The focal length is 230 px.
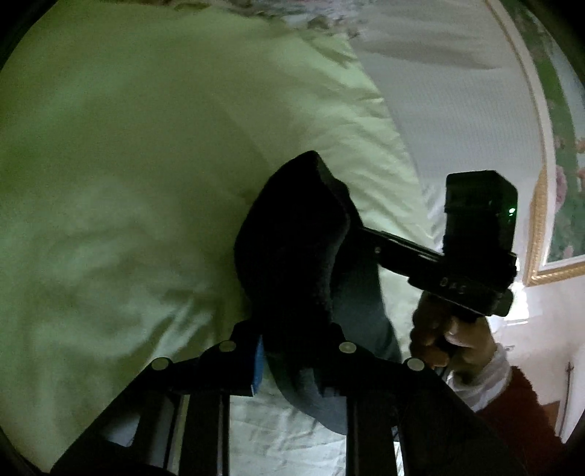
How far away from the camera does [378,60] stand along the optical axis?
0.318 meters

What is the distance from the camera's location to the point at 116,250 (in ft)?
0.314

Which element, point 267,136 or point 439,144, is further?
point 439,144

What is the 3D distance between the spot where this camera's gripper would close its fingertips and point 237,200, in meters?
0.079

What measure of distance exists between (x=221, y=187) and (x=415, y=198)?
0.443 m

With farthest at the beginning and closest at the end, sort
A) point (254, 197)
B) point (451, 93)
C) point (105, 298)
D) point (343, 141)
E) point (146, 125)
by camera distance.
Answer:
point (451, 93)
point (343, 141)
point (254, 197)
point (146, 125)
point (105, 298)

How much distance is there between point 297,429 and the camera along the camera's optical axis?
0.173 m

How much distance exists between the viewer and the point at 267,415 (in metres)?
0.150

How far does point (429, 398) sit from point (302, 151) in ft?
0.689

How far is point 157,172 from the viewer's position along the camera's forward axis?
4.58 inches

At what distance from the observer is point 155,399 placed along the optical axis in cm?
4.9

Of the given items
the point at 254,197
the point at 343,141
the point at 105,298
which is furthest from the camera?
the point at 343,141

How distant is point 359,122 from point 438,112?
27.2 cm

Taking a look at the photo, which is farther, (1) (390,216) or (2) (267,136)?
(1) (390,216)

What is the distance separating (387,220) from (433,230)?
30.3 centimetres

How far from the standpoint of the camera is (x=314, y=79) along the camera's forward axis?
226mm

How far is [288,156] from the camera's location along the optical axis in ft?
0.623

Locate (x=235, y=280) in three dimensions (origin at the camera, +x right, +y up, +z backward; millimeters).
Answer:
(-35, -23, -147)

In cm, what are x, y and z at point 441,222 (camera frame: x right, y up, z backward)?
(40.6, 6.1, -50.0)

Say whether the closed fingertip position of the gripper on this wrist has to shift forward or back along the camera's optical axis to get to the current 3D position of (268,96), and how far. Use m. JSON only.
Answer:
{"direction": "forward", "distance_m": 0.050}

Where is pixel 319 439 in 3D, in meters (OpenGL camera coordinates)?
(0.038, -0.238, -0.200)

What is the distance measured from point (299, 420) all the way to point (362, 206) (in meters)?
0.262

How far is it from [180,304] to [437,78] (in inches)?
24.27

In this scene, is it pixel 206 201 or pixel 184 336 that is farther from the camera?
pixel 206 201

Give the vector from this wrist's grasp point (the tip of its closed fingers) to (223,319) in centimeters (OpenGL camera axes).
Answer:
(-4.2, -1.3, -0.6)

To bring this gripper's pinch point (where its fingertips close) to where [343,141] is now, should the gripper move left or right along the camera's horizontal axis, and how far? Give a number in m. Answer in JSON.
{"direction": "right", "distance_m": 0.068}

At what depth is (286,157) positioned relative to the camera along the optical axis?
0.188 meters
